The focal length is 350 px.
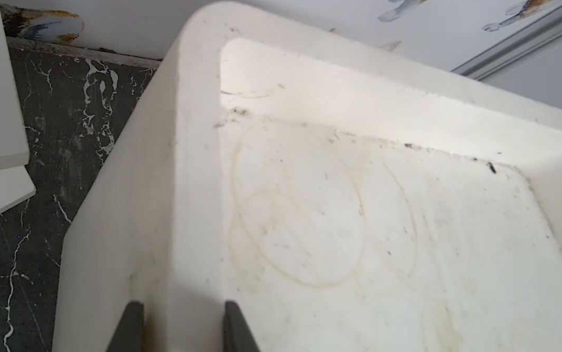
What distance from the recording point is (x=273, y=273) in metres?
0.137

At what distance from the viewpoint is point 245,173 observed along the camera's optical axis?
14.0 centimetres

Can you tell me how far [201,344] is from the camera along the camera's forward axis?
3.31 inches

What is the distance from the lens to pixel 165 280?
0.084m

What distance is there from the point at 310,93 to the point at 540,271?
15.8cm

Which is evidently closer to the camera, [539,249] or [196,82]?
[196,82]

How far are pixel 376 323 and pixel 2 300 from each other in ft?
0.888

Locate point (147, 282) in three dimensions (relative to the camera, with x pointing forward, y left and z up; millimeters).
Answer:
(92, 36, -27)

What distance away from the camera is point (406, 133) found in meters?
0.186

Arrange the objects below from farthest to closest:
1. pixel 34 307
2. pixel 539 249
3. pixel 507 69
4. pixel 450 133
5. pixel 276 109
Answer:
pixel 507 69 → pixel 34 307 → pixel 539 249 → pixel 450 133 → pixel 276 109

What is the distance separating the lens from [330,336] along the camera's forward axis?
0.468ft

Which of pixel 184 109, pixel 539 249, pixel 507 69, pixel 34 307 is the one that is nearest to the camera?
pixel 184 109

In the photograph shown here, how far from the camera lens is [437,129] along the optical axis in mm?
188

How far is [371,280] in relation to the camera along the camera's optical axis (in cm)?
16.0

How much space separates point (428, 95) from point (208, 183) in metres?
0.105

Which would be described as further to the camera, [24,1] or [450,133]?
[24,1]

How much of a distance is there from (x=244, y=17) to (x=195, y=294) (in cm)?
8.1

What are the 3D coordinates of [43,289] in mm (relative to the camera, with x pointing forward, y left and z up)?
(268, 196, -90)

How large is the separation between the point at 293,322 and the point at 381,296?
4.1 cm

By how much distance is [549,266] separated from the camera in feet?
0.762

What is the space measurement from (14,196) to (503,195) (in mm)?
340

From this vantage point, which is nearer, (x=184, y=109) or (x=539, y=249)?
(x=184, y=109)

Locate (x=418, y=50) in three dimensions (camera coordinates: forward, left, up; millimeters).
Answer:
(594, -201, 184)
